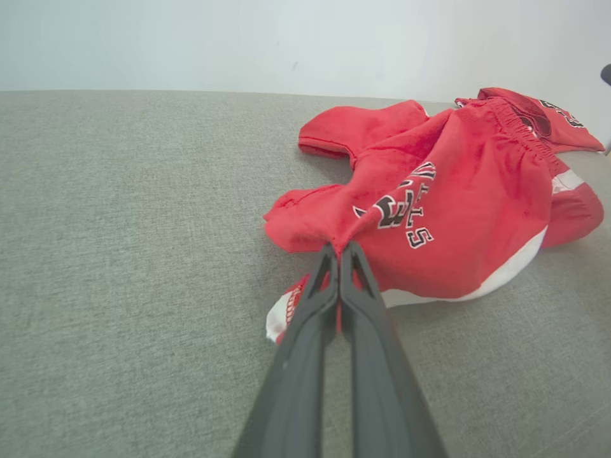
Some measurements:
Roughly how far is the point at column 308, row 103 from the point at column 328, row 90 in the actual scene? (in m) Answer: 0.265
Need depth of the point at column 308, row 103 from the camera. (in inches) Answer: 16.0
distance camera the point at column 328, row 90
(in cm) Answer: 63.7
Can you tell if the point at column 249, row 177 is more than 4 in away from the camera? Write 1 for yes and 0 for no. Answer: 1
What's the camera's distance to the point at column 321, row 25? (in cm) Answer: 56.0
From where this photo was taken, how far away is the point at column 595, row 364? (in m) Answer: 0.172
